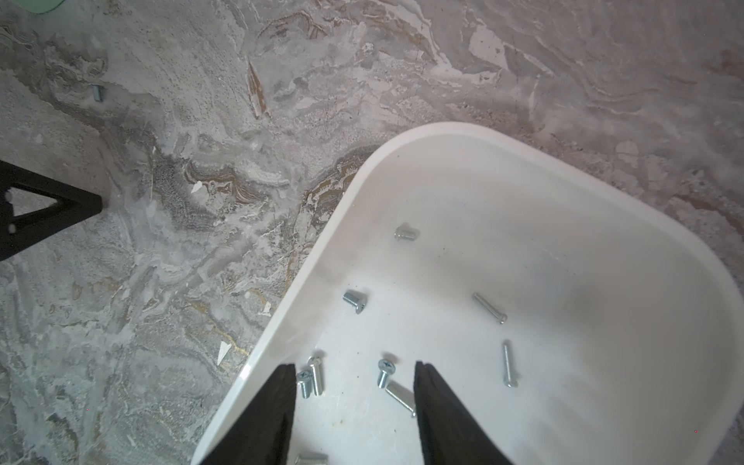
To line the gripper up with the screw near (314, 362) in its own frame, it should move 32 millimeters left and 78 millimeters down.
